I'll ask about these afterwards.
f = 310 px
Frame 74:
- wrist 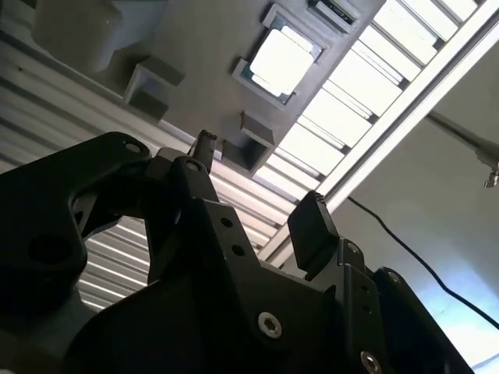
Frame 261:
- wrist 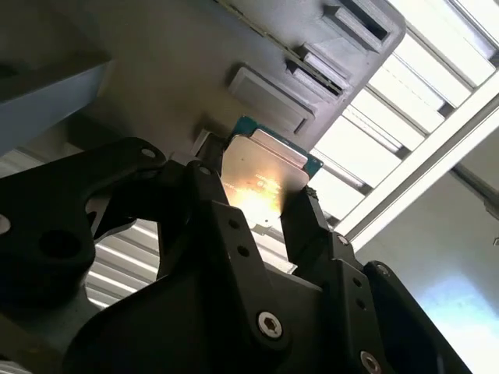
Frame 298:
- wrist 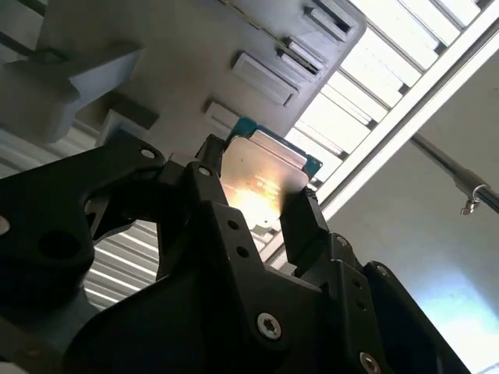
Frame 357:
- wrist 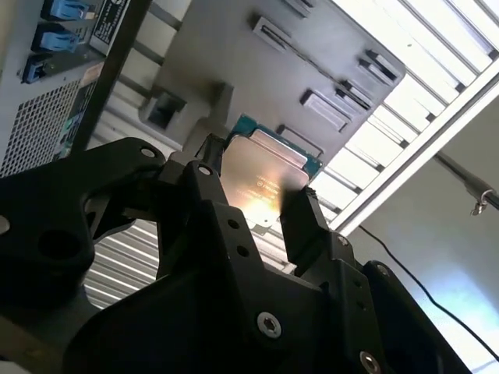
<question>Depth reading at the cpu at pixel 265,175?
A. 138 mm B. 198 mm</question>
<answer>A</answer>
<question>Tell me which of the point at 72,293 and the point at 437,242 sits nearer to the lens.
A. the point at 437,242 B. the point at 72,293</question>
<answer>B</answer>
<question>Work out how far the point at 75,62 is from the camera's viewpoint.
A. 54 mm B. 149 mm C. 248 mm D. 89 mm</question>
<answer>C</answer>
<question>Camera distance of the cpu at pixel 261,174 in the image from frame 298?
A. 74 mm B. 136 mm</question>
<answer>B</answer>
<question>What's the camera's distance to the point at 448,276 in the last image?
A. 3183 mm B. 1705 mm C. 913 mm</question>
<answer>B</answer>
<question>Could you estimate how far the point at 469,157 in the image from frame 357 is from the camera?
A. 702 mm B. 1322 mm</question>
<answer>B</answer>
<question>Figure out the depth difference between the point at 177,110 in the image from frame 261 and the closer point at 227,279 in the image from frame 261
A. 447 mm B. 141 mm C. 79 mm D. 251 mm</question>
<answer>B</answer>
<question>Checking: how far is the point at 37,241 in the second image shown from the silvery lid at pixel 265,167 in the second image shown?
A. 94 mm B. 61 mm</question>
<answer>A</answer>
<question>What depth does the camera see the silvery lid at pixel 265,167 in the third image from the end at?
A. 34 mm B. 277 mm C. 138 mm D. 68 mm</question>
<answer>C</answer>
